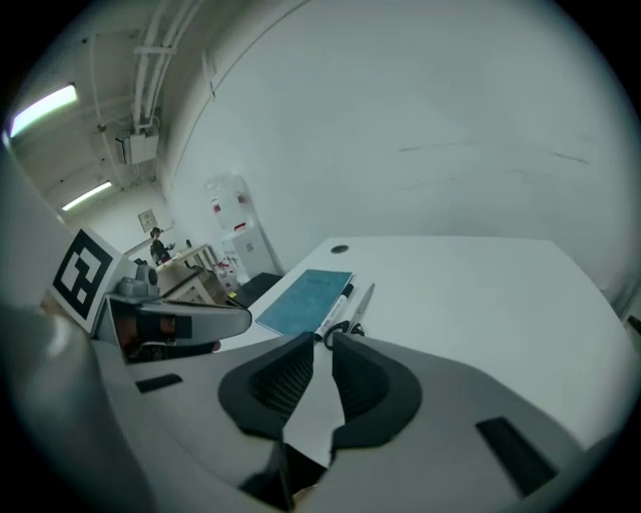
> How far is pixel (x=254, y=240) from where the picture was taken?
1213 millimeters.
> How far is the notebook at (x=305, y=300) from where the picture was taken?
334 millimeters.
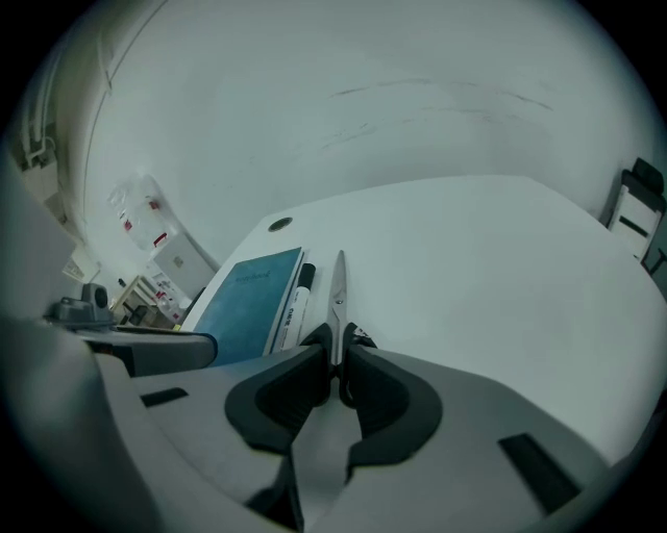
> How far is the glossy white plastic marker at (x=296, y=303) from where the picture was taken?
160 millimeters.
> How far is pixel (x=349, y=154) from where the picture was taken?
498 millimeters.
